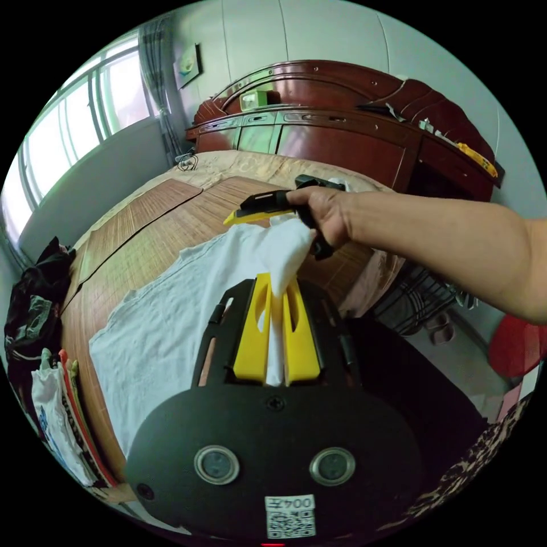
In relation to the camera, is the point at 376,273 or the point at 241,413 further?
the point at 376,273

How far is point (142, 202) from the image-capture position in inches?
29.50

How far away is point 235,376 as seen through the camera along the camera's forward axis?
0.203 feet

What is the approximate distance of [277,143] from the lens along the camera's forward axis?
0.678 m

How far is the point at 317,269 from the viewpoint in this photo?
34.8 centimetres

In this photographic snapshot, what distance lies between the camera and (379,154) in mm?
431

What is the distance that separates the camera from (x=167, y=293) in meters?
0.331

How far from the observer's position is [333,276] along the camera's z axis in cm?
33.5

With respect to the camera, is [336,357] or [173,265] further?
[173,265]

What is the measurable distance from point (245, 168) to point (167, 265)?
26.62 inches

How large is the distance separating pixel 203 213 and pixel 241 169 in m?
0.420

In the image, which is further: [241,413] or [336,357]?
[336,357]

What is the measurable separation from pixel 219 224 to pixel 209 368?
504 millimetres

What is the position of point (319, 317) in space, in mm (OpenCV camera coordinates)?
(24, 21, 86)

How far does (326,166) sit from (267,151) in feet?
1.307

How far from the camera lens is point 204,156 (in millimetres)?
983

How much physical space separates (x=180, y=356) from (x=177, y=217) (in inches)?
21.73

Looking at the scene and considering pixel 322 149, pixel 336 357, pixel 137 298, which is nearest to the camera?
pixel 336 357

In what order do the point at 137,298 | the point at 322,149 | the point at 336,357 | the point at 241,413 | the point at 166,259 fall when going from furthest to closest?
1. the point at 322,149
2. the point at 166,259
3. the point at 137,298
4. the point at 336,357
5. the point at 241,413

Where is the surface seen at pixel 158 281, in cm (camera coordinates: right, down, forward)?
(-30.7, 0.8, 35.5)

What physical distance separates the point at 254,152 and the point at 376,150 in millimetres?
647

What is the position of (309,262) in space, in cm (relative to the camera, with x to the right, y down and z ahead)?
(7.7, -3.6, 36.2)

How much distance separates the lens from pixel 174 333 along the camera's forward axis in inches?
10.63
